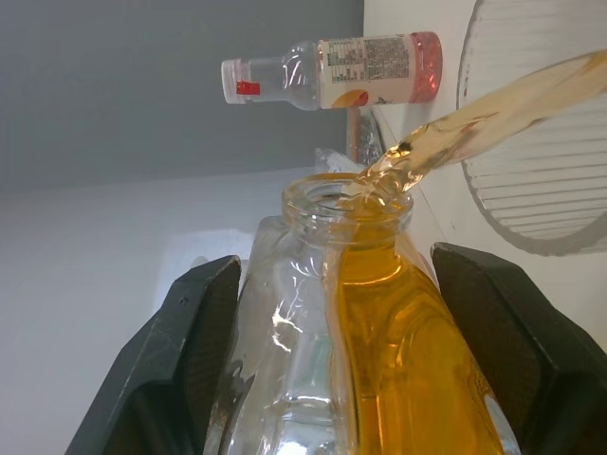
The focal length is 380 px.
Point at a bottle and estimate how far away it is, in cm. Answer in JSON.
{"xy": [377, 70], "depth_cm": 32.1}
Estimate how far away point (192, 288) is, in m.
0.076
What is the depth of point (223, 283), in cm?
8.6
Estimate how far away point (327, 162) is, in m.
0.485
